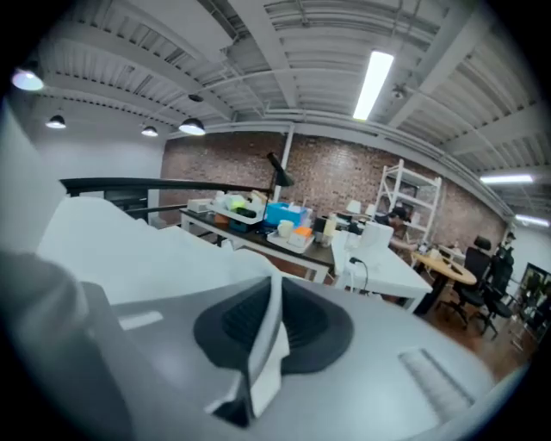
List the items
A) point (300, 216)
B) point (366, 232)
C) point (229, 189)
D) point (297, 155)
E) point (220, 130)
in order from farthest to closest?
1. point (220, 130)
2. point (297, 155)
3. point (229, 189)
4. point (300, 216)
5. point (366, 232)

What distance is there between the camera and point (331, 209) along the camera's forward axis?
2648 mm

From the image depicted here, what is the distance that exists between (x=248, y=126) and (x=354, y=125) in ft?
8.33

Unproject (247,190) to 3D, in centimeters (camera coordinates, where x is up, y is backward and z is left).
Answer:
(37.5, -200.8, 47.1)

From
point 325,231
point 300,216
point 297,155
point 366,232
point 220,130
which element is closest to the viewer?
point 366,232

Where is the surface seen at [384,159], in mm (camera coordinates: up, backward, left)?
(1148, -2145, -2253)

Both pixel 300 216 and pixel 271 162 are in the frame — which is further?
pixel 300 216

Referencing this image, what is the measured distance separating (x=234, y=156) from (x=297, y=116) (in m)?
1.91

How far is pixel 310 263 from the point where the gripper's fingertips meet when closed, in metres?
0.61

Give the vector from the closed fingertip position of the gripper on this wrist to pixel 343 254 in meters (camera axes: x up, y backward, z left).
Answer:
(-0.189, -0.606, -0.409)

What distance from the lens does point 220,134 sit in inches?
131.68

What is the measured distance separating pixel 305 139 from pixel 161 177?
6265 mm

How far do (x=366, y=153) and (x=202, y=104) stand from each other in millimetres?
4345

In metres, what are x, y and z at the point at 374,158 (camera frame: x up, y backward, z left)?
(1.181, -2.219, -2.029)

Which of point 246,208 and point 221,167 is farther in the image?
point 221,167

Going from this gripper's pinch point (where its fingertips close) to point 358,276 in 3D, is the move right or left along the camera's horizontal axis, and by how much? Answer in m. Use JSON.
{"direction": "right", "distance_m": 0.379}

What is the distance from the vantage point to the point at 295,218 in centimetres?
100.6

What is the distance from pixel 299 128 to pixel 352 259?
298.8 cm

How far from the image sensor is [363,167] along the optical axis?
232.1 centimetres

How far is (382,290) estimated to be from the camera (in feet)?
1.56

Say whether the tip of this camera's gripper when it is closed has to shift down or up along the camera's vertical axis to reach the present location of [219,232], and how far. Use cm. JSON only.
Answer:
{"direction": "down", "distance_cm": 6.6}

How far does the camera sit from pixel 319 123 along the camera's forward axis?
245.6cm

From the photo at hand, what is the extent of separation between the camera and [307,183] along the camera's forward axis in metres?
2.75

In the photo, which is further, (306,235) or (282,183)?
(282,183)

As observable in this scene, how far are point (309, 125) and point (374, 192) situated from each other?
2020 mm

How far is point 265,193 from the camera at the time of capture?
297.2cm

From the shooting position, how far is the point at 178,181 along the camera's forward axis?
0.92 metres
